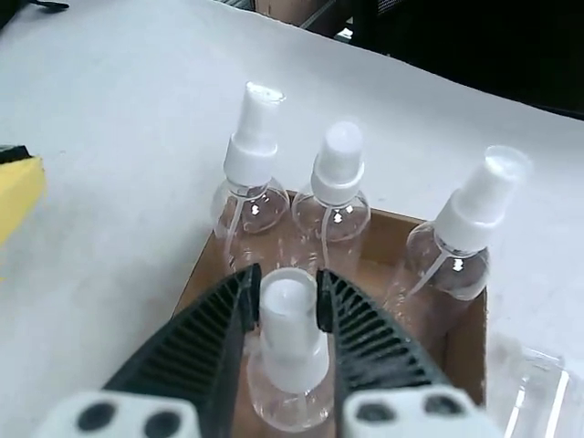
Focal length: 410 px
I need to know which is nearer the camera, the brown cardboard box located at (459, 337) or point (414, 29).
Looking at the brown cardboard box located at (459, 337) and point (414, 29), what sits nearer the lens is the brown cardboard box located at (459, 337).
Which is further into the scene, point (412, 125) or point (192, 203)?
Between point (412, 125) and point (192, 203), the object deeper in the scene is point (412, 125).
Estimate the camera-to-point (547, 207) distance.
The camera is separated from point (547, 207) by 34.9cm.
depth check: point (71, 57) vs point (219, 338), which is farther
Checking point (71, 57) against point (219, 338), the farther from the camera turns out to be point (71, 57).
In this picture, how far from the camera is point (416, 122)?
The distance between the lens and point (416, 122) is 40.0cm.
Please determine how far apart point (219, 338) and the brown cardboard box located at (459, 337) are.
distance from point (219, 338) to the brown cardboard box located at (459, 337) is roughly 19.9cm
